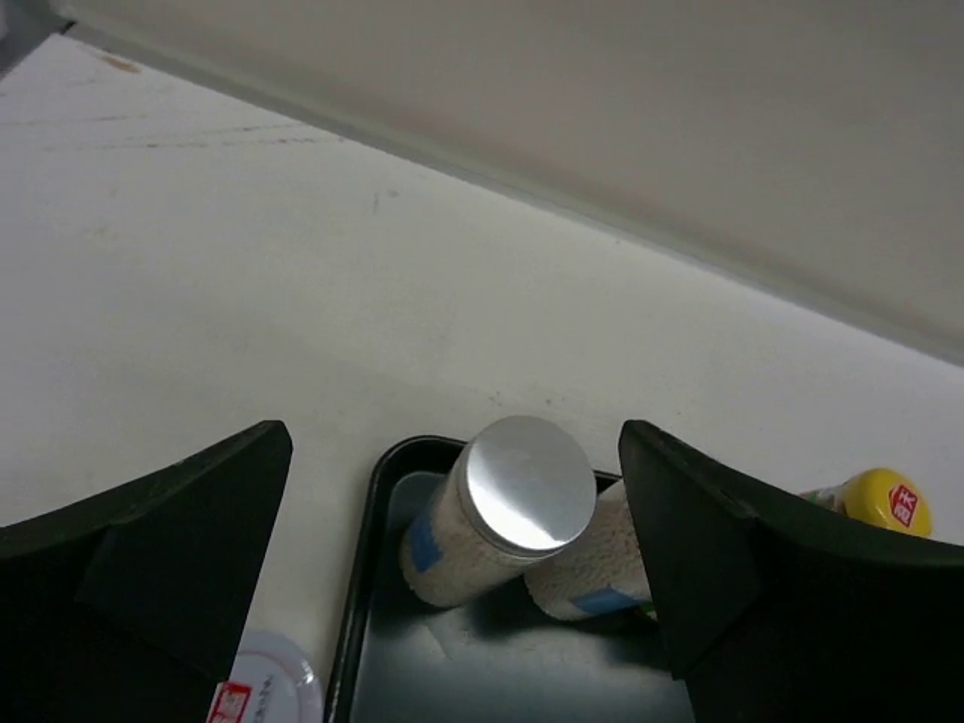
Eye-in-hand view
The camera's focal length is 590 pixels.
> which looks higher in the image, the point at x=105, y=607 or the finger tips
The finger tips are higher in the image.
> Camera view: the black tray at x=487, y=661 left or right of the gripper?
In the photo, the black tray at x=487, y=661 is found to the right of the gripper.
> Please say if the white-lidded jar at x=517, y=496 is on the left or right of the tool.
From the hand's current position, the white-lidded jar at x=517, y=496 is to the right.
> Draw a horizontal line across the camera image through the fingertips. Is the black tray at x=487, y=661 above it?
No.
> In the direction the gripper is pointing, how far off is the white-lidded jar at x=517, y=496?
Projected onto the approach axis, the distance from the fingertips to the white-lidded jar at x=517, y=496 comes to 2.8 centimetres.
